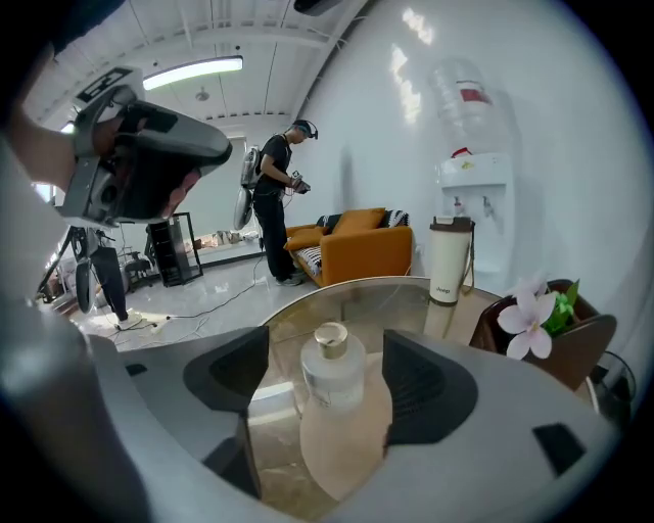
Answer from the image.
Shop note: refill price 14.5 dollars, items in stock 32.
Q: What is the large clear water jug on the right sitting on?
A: The jug is sitting on top of a white water dispenser.
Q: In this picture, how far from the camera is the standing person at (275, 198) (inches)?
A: 54.0 inches
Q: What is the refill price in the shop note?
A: The refill price is 14.5 dollars.
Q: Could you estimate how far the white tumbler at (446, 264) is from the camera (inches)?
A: 10.2 inches
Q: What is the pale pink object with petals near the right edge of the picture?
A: A flower
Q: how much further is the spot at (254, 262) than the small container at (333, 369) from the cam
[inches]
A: 100.0 inches
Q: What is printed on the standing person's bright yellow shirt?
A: The shirt is black, not yellow.
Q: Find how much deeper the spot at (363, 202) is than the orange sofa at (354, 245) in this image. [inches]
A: 23.5 inches
